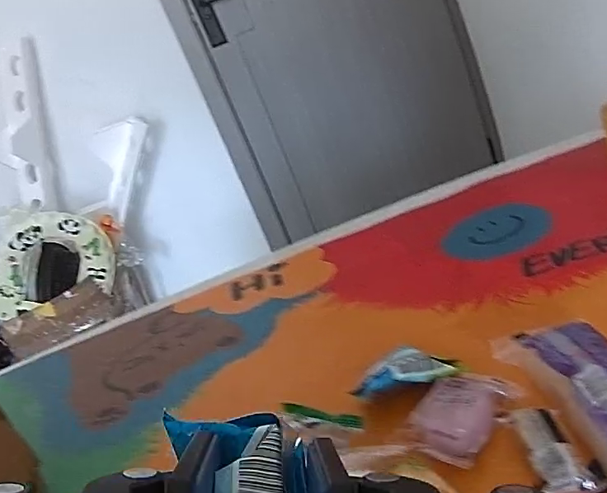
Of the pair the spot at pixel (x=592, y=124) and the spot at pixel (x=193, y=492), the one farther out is the spot at pixel (x=592, y=124).
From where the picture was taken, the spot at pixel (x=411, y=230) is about 0.5 meters away.
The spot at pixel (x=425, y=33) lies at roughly 1.9 meters from the camera.
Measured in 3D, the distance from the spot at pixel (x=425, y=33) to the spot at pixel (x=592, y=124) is 0.7 meters.
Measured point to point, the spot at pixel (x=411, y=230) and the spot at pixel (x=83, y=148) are 1.6 meters apart.
